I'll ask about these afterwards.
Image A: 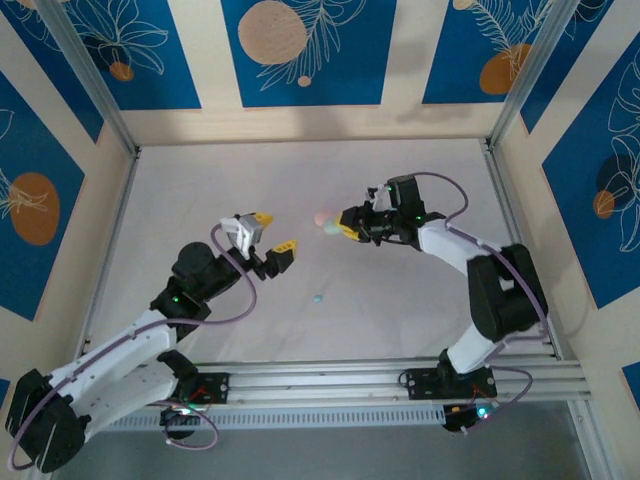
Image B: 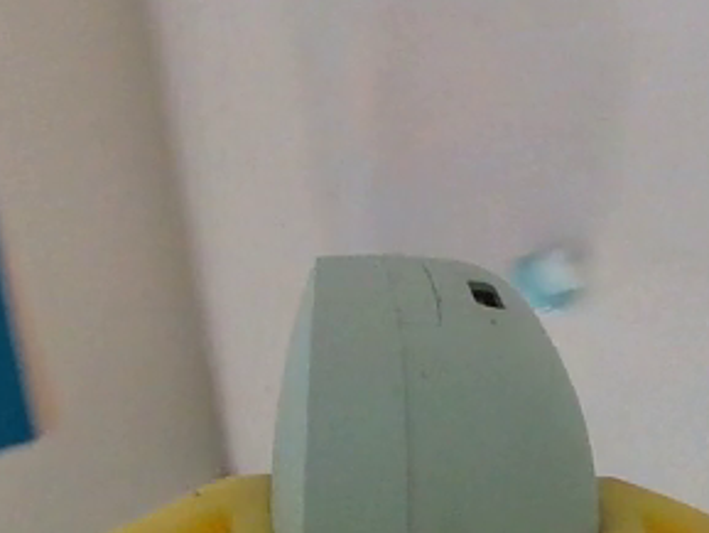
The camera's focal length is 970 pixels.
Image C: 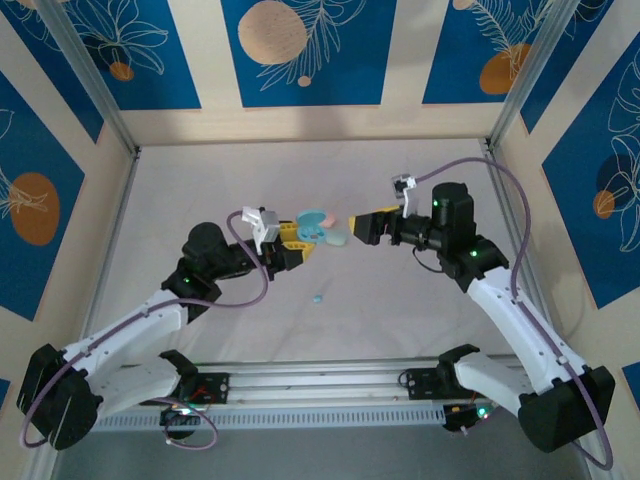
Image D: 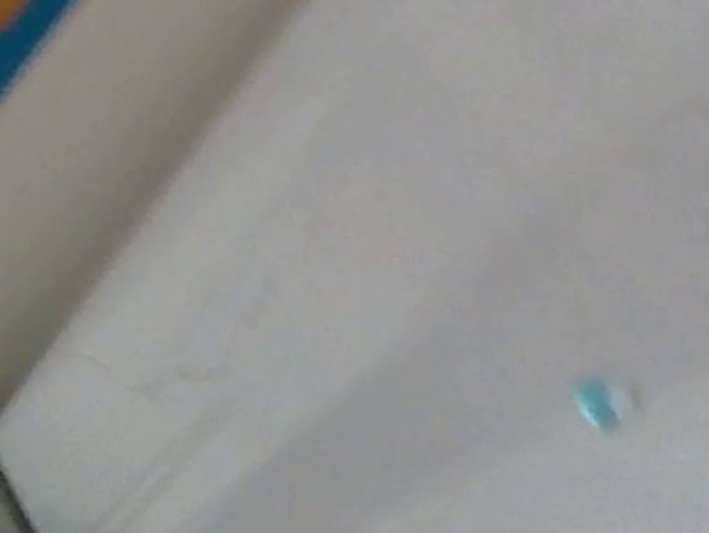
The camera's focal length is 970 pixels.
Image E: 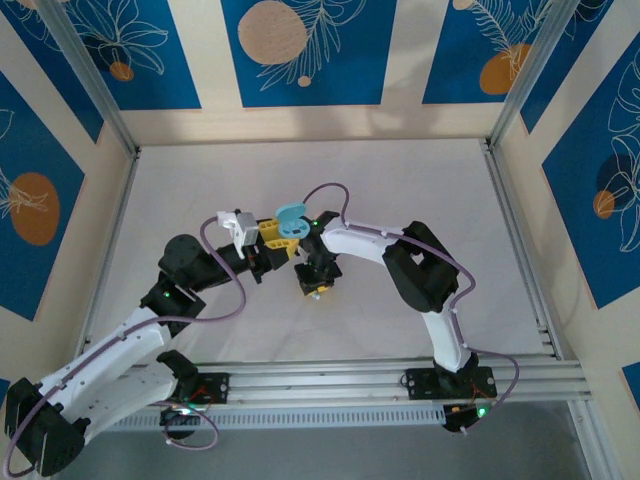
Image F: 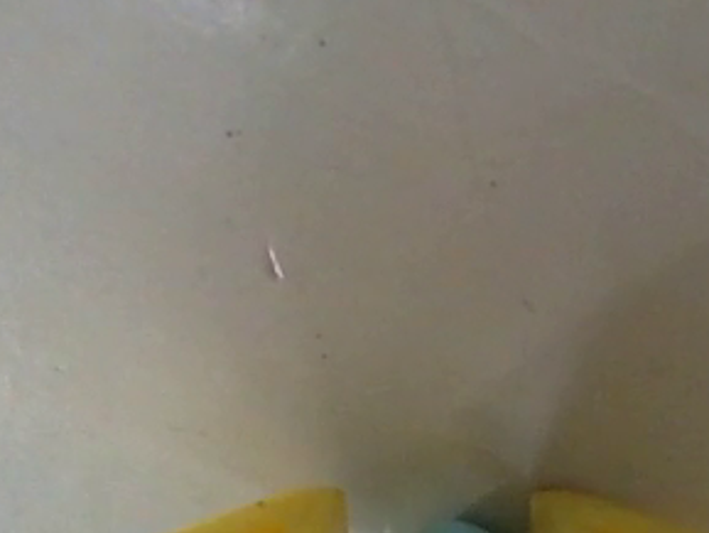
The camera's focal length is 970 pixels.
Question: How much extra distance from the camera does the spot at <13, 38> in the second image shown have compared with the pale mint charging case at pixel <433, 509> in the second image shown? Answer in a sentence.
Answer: Subtracting the depth of the pale mint charging case at pixel <433, 509> in the second image shown from that of the spot at <13, 38> in the second image shown gives 62.2 cm.

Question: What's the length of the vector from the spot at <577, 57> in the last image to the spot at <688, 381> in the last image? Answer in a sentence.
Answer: Taking depth into account, the spot at <577, 57> in the last image and the spot at <688, 381> in the last image are 3.0 cm apart.

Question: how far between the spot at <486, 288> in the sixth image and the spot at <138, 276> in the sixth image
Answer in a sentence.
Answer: The spot at <486, 288> in the sixth image and the spot at <138, 276> in the sixth image are 3.1 cm apart.

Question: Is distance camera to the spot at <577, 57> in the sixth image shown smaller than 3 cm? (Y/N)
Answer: N.

